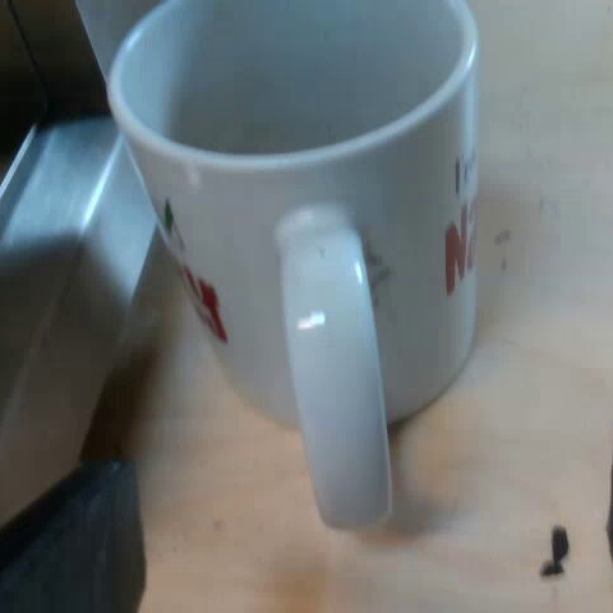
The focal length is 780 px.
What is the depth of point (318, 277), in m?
0.14
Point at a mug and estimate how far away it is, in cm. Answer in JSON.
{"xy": [420, 230], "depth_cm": 17.2}
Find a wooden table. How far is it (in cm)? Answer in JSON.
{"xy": [612, 192], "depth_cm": 27.4}
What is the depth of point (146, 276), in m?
0.27
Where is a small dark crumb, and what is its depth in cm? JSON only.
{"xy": [554, 547], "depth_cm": 19.2}
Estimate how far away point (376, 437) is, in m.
0.15
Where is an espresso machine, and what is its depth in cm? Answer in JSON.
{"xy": [37, 256], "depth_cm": 20.0}
